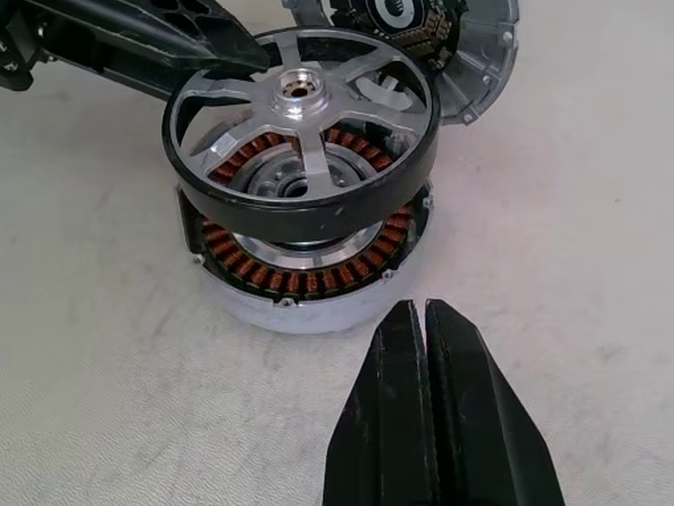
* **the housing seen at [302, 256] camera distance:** 17.4 centimetres
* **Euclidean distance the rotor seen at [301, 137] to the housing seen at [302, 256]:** 4.2 centimetres
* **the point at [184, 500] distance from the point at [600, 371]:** 14.0 centimetres
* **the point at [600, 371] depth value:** 17.6 centimetres
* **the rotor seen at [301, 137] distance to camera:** 15.0 centimetres
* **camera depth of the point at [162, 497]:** 15.6 centimetres
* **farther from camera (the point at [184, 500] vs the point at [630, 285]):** the point at [630, 285]
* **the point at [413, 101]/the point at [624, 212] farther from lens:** the point at [624, 212]
